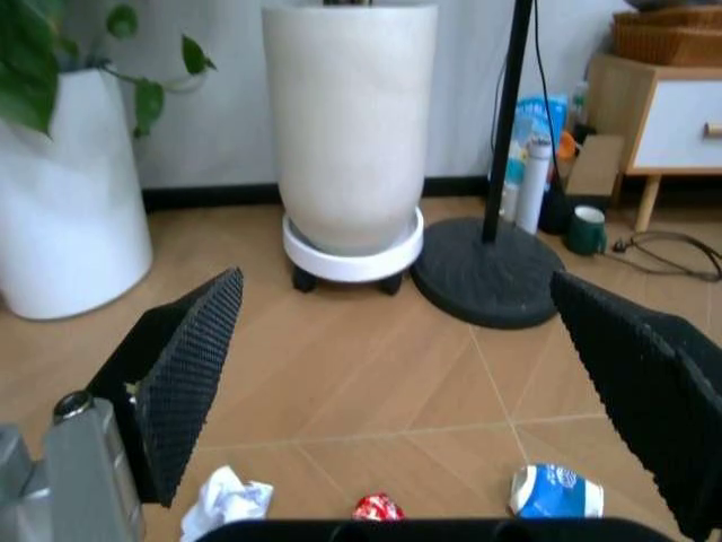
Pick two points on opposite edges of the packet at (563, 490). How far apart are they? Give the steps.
Real span ≈ 13.4 cm
Edge pixels: (510, 490), (602, 490)
Span in pixels = 602 − 510 = 92 px
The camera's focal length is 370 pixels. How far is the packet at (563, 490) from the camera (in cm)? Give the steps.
Depth = focal length × real span ÷ span in pixels = 370 × 13.4 ÷ 92 = 53.9 cm
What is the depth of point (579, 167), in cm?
106.4
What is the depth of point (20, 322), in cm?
86.2
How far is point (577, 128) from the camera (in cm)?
119.7
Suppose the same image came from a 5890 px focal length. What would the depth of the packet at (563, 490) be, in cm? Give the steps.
Depth = focal length × real span ÷ span in pixels = 5890 × 13.4 ÷ 92 = 857.9 cm
